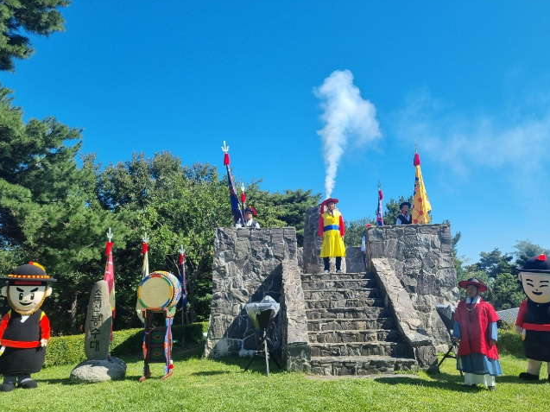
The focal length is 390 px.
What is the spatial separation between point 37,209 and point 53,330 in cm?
1012

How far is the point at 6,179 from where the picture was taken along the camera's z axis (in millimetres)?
12305

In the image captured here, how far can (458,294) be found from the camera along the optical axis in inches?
390

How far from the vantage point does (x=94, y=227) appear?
12246 mm

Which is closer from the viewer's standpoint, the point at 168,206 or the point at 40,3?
the point at 40,3

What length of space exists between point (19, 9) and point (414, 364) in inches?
580

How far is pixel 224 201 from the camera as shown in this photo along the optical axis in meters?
21.0

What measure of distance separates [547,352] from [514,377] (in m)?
0.93

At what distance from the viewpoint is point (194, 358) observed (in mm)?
9640

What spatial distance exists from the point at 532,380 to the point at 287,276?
5.07 m

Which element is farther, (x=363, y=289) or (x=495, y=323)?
(x=363, y=289)

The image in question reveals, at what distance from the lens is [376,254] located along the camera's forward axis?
10276mm

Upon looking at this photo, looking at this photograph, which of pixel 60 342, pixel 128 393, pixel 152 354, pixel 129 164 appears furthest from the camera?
pixel 129 164

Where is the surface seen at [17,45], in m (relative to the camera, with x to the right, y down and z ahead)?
(-8.08, -5.05, 12.36)

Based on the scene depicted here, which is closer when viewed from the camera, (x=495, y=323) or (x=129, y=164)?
(x=495, y=323)

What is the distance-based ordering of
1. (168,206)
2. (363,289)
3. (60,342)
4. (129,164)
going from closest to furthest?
(363,289) → (60,342) → (168,206) → (129,164)

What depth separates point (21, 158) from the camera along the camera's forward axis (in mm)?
12192

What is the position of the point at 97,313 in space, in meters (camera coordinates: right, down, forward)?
(-3.69, 2.23, 8.30)

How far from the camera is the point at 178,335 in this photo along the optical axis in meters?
14.9

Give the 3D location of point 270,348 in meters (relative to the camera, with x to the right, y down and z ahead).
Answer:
(-0.09, 3.02, 8.44)

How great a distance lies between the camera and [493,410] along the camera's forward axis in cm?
487

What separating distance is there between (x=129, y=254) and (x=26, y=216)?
1058 centimetres

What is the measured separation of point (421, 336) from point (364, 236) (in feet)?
16.3
